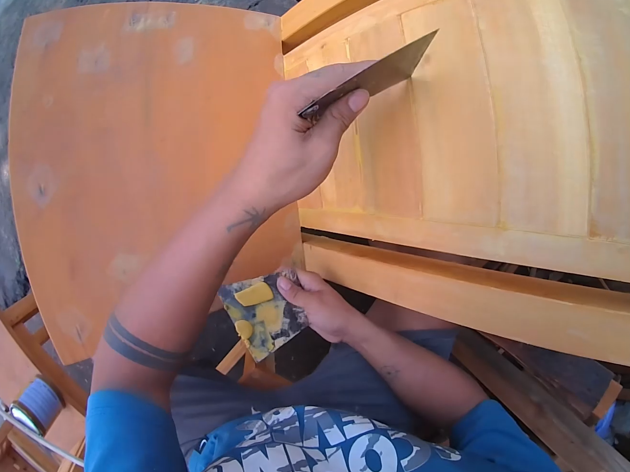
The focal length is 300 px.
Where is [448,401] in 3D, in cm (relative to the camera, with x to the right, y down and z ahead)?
(16.7, 21.4, 30.8)

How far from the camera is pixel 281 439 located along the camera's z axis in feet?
0.83

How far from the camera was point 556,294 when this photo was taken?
176mm

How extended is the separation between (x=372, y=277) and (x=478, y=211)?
0.16 meters

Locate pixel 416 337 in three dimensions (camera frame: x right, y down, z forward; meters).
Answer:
(0.133, 0.136, 0.361)

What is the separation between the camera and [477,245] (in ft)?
0.73

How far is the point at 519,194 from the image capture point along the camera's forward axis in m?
0.18

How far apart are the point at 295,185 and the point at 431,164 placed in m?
0.13

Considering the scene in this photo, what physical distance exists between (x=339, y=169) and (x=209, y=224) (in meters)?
0.19

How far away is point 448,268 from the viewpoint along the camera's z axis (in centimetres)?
27.2

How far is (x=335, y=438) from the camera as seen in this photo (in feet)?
0.86

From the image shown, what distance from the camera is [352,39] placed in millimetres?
270

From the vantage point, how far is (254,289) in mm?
346

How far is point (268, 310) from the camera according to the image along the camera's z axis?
35.8cm

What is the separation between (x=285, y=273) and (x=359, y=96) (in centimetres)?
23.5

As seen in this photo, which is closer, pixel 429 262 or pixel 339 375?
pixel 429 262

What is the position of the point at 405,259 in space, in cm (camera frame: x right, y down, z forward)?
(10.0, 2.6, 31.8)

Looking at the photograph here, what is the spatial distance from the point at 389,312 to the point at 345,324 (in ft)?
0.39

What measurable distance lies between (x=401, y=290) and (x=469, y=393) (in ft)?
0.58
